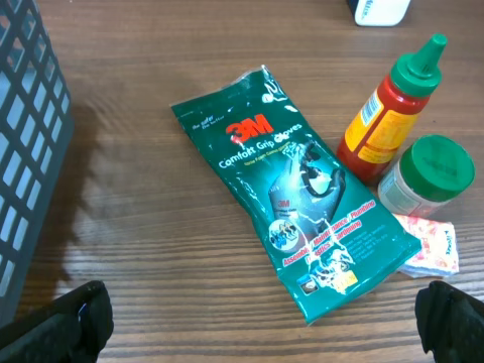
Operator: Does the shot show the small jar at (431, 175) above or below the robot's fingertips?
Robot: In the shot, the small jar at (431, 175) is above the robot's fingertips.
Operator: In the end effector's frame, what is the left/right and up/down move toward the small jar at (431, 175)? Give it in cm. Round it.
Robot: Go 15cm to the right and 6cm down.
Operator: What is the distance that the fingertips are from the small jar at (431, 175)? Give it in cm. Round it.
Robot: About 26cm.
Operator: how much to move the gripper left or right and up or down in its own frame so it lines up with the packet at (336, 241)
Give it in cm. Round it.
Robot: Move the gripper 7cm to the right and 12cm down.
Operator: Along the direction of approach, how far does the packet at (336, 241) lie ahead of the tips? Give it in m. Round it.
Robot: Approx. 0.19m.
